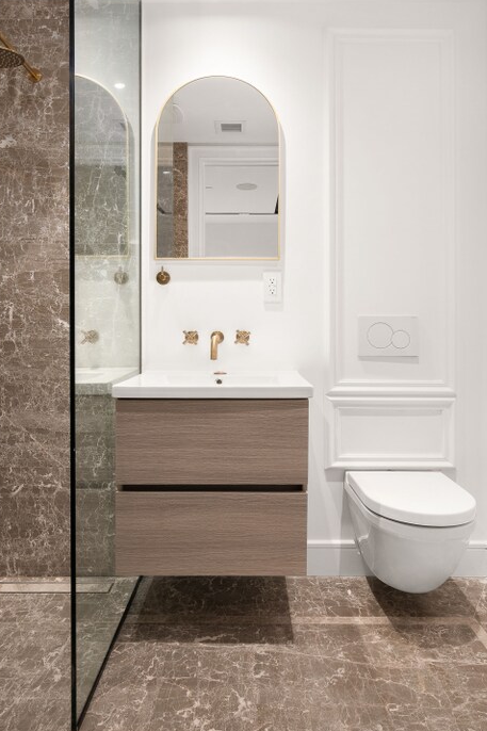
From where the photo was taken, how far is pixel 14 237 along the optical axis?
7.68ft

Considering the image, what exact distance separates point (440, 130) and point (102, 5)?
57.8 inches

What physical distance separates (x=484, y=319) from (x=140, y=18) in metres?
1.97

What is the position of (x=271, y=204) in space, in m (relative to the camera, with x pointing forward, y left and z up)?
(2.36, -0.12, 0.70)

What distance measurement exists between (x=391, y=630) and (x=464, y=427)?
0.90 metres

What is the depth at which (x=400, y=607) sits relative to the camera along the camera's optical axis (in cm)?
217

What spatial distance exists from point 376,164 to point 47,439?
185 cm

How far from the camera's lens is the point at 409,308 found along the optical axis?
241cm

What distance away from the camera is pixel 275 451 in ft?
6.04

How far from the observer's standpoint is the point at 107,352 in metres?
1.77

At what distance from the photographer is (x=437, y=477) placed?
2218 millimetres

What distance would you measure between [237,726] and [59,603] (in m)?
1.01

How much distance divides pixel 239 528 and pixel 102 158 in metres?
1.26

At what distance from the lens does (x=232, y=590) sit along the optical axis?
2.28 metres

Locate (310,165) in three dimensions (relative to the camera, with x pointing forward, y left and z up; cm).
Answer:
(236, -29, 87)

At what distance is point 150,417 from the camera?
183cm

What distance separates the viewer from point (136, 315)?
230 cm

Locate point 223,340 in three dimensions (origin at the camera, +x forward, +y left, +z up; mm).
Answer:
(2410, 88, 112)
